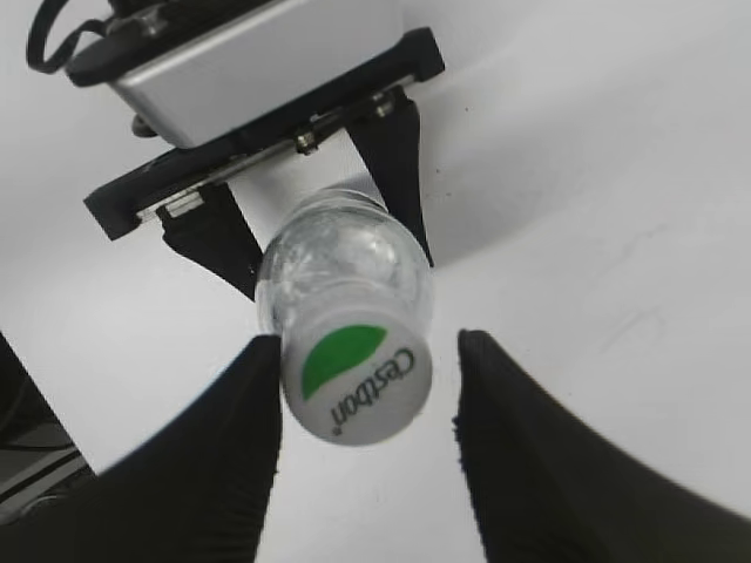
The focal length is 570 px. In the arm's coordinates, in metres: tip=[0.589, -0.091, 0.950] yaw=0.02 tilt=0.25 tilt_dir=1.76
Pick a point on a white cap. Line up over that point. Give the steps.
White cap: pixel (354, 382)
Where the gripper would land: (372, 380)
Error right in the image ≈ -0.003 m
Error up in the image ≈ 0.002 m
Image right, in the arm's axes = (cos(yaw), sin(yaw)) = (cos(0.02), sin(0.02)) = (1.000, 0.020)
Image up, in the arm's axes = (-sin(yaw), cos(yaw)) = (-0.020, 1.000)
Move = error right * image right + error up * image up = -0.003 * (1.000, 0.020) + 0.002 * (-0.020, 1.000) = (-0.003, 0.002) m
Target = tip + move = (0.589, -0.091) + (-0.003, 0.002) = (0.586, -0.089) m
Length of the move = sqrt((-0.003)^2 + 0.002^2) = 0.004 m
Lined up already (within 0.02 m)? 0.004 < 0.02, so yes
